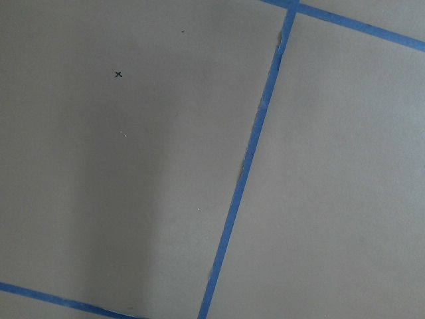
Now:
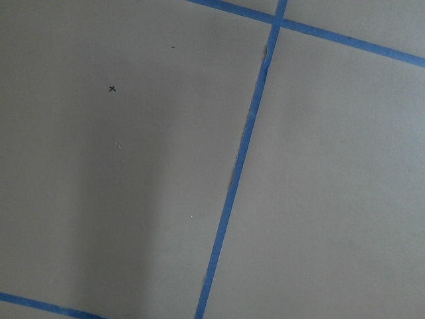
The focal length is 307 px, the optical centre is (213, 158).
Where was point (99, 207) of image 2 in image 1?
[103, 197]
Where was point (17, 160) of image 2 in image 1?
[18, 147]
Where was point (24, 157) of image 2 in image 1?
[25, 144]
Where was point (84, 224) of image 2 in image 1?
[88, 215]
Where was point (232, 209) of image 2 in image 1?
[240, 202]
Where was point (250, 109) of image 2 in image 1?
[262, 99]
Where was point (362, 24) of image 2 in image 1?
[382, 11]
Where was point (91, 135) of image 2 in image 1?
[96, 122]
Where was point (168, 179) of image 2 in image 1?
[175, 169]
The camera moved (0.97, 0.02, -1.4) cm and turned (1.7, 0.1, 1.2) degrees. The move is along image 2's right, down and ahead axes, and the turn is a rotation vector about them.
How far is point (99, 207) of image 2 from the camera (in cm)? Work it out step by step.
Match in image 1: (103, 197)
Lens distortion: small
With the camera's turn undone = (103, 197) rotated by (-1.7, -0.1, -1.2) degrees = (103, 209)
Shift in x = 103 - 99 = 4 px, too small to triangulate
Estimated depth: about 36.8 cm
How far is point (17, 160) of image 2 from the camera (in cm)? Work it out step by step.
Match in image 1: (18, 147)
Lens distortion: small
With the camera's turn undone = (18, 147) rotated by (-1.7, -0.1, -1.2) degrees = (17, 160)
Shift in x = 17 - 17 = 0 px, too small to triangulate
Estimated depth: about 36.0 cm
